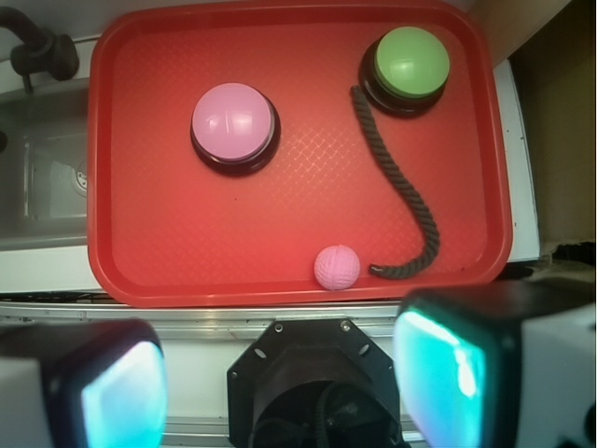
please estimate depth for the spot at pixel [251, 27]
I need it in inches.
Depth: 12.2 inches.
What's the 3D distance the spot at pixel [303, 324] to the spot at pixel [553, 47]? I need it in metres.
0.371 metres
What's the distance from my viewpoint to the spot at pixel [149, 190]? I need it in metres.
Roughly 0.297 metres.
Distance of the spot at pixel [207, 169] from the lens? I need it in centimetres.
Depth: 29.9 centimetres.
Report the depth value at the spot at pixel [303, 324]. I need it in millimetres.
That's 269 millimetres.
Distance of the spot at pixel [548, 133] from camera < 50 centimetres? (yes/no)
Yes
